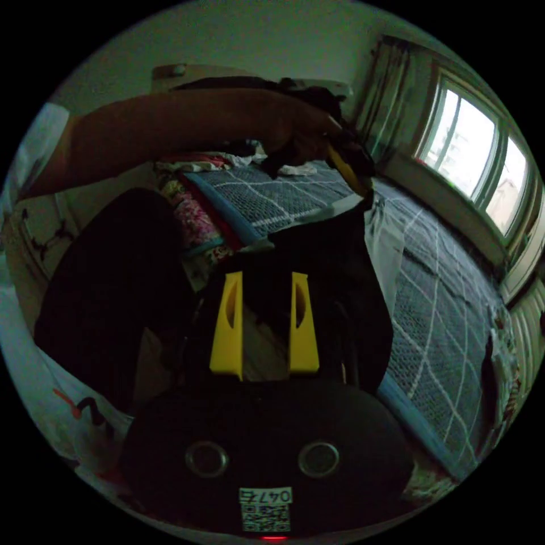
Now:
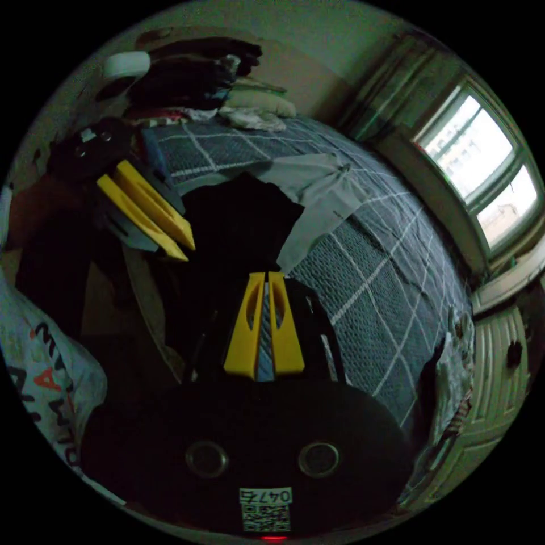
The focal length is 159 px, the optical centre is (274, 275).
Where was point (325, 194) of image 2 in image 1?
[380, 233]
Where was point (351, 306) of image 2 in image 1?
[432, 329]
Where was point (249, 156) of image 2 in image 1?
[310, 204]
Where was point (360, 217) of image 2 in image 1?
[409, 248]
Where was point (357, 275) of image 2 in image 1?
[427, 301]
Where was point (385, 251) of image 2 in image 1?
[434, 273]
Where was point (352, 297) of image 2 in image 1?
[431, 321]
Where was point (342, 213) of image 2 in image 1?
[399, 248]
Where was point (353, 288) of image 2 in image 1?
[429, 313]
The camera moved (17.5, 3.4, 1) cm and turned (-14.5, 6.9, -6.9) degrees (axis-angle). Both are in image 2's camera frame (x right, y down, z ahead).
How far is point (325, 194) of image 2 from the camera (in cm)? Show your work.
Match in image 1: (380, 233)
Lens distortion: too large to triangulate
Depth by eye: about 45.5 cm
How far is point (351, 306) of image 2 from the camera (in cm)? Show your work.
Match in image 1: (432, 329)
Lens distortion: too large to triangulate
Depth by eye: about 33.0 cm
